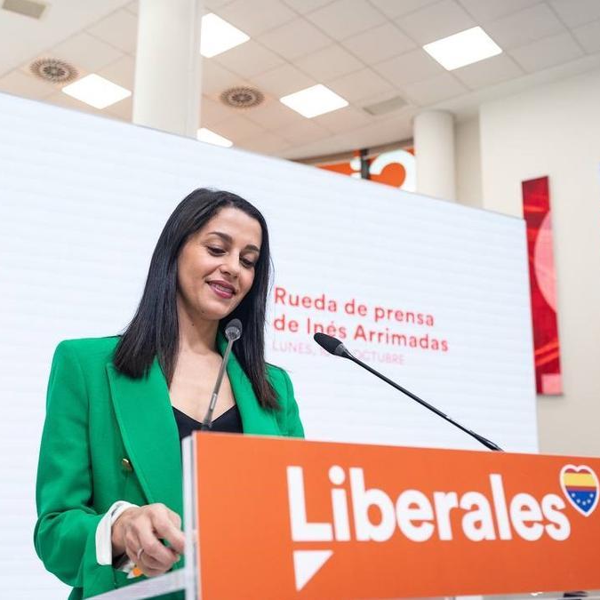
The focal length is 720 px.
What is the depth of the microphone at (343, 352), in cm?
130.1
